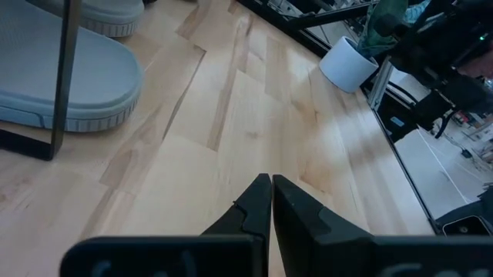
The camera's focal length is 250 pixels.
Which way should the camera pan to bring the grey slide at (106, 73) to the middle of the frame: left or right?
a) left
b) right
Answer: a)
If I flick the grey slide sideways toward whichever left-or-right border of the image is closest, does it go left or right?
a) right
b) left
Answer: b)
